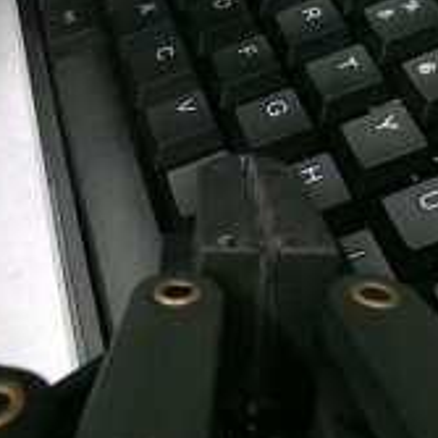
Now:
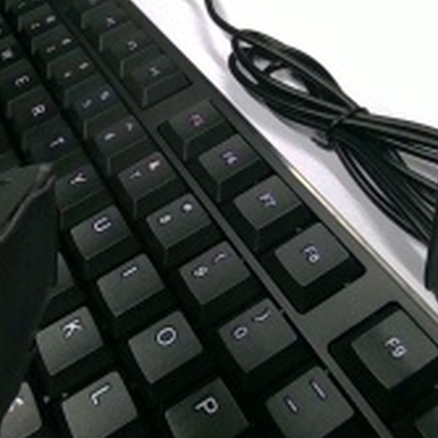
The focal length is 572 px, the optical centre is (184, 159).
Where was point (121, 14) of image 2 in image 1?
out of view
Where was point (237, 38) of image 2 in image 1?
out of view
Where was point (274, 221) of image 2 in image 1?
out of view
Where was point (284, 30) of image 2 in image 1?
out of view
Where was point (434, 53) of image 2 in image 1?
out of view
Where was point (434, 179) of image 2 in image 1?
out of view
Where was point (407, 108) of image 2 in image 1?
out of view
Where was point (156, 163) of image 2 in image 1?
out of view
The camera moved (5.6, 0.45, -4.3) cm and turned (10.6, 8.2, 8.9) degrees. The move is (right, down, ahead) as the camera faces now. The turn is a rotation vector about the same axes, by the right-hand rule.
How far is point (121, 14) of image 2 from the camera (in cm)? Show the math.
Match in image 1: out of view, so can't triangulate
Depth ≈ 21.7 cm
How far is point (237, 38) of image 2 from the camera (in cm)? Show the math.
Match in image 1: out of view, so can't triangulate
Depth ≈ 21.1 cm
